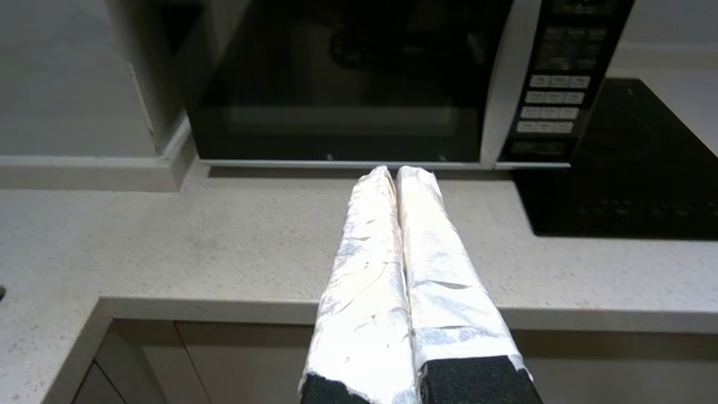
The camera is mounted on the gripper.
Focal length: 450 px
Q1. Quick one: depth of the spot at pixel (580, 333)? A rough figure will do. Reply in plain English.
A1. I'd estimate 0.49m.

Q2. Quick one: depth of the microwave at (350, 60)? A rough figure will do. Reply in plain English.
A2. I'd estimate 0.48m.

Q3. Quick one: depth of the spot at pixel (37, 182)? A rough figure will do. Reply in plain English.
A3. I'd estimate 0.58m.

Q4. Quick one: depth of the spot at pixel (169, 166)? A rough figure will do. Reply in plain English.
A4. I'd estimate 0.56m.

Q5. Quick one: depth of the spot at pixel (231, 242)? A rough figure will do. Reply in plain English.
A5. I'd estimate 0.51m.

